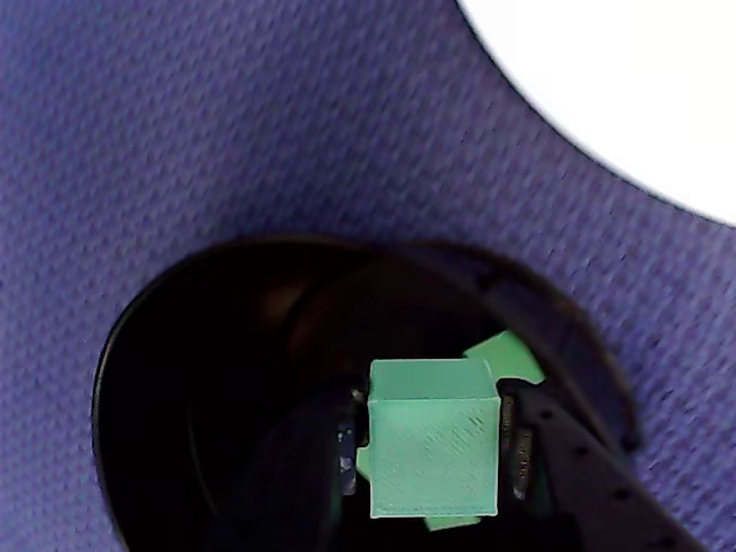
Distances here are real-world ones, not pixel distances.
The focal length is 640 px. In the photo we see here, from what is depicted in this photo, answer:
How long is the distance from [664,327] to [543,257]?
0.174 ft

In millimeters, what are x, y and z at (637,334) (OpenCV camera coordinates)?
(83, 23, 220)

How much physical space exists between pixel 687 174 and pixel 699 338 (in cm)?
6.0

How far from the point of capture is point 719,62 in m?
0.19

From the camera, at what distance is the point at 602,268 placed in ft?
0.73

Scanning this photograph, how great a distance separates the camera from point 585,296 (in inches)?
8.90

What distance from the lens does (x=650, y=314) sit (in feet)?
0.71

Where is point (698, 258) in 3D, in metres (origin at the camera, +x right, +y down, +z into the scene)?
(0.102, -0.005, 0.206)

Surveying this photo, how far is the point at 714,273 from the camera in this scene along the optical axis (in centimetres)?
20.4

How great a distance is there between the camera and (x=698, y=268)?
0.678 ft

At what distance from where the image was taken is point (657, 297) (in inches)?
8.47

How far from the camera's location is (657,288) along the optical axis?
214mm

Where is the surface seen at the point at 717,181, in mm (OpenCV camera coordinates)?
(107, -32, 198)

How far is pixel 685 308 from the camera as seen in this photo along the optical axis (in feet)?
0.69
